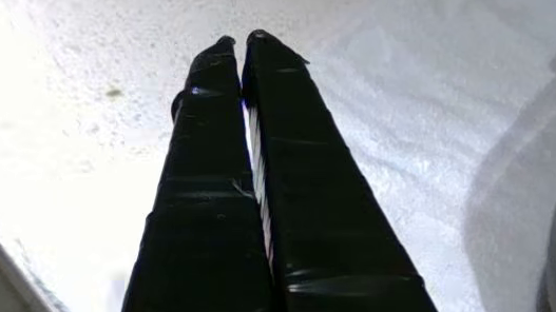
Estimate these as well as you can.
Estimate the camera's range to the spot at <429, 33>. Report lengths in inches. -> 20.3 inches
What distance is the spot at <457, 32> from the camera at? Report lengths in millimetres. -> 519 millimetres
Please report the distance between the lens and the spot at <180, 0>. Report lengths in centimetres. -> 50.3 centimetres
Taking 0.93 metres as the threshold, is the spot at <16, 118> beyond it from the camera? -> nope
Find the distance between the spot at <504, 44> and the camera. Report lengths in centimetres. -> 51.7 centimetres
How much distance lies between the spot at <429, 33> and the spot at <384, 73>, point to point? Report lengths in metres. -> 0.062 metres
